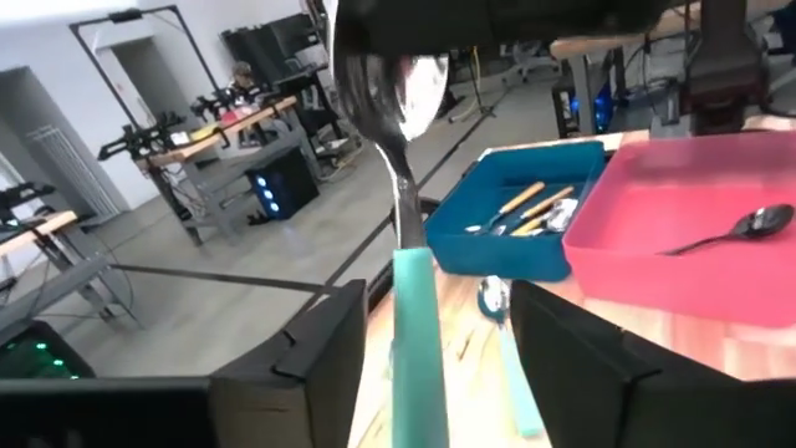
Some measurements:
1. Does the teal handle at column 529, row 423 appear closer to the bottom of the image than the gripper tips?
yes
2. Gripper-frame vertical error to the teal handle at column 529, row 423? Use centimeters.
down: 19.4cm
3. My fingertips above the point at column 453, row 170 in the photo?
no
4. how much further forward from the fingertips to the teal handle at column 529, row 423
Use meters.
about 0.145m
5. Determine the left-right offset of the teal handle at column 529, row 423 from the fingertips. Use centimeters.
right: 8.8cm
